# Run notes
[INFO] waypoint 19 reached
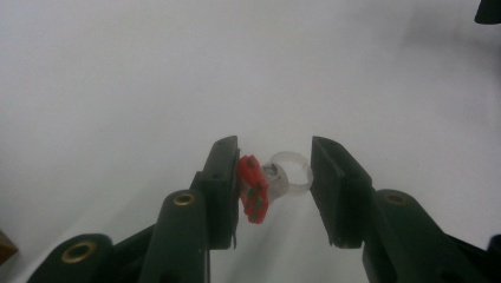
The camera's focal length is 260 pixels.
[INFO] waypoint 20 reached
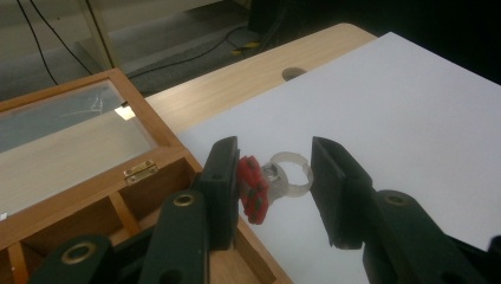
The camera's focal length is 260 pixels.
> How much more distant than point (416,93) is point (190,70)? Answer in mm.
1026 millimetres
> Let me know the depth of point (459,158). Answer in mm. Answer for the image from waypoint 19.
185 millimetres
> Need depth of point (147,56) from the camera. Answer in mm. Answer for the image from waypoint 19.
207 millimetres
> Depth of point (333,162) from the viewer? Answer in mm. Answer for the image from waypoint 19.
78 millimetres
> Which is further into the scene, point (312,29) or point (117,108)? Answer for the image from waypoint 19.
point (312,29)
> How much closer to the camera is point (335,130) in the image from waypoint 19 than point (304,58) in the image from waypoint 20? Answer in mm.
271 millimetres
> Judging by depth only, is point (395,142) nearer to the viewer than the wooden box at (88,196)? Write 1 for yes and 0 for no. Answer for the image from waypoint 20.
0
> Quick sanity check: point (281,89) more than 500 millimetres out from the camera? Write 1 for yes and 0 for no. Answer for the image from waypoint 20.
0
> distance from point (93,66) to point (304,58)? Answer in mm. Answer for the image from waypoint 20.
1263 millimetres
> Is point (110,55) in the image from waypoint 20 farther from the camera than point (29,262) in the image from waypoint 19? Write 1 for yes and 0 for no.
1
